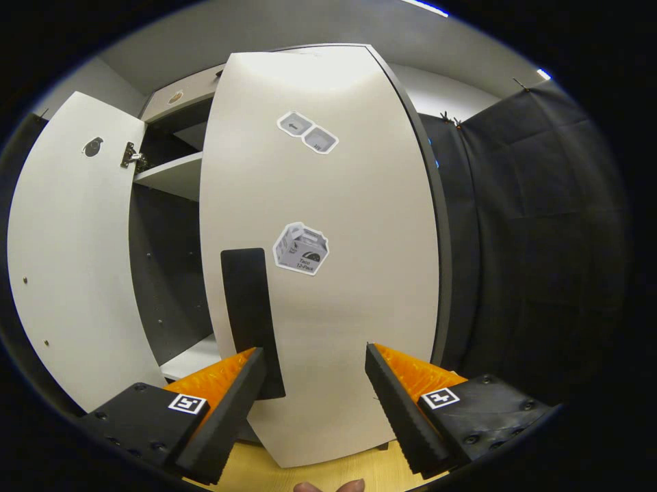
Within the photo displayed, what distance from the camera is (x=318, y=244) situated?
223 millimetres

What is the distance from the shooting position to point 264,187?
0.713ft

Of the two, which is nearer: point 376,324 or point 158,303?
point 376,324

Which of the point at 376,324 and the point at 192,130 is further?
the point at 192,130

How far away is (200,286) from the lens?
1.705 feet

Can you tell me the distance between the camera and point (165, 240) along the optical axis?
0.384m

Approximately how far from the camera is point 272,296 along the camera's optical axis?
0.216 m

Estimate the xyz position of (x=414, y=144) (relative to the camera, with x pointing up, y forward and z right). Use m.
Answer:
(0.147, 0.239, 0.112)

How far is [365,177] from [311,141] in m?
0.078

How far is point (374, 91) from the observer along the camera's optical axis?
239 mm

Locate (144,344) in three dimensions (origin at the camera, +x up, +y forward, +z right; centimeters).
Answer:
(-20.1, 24.9, -32.4)

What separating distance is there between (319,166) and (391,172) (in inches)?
3.25

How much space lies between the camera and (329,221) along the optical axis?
0.737ft

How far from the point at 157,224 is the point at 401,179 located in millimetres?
454

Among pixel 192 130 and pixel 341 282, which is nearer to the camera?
pixel 341 282

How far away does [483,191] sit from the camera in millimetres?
835

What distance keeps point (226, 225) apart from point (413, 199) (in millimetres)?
209
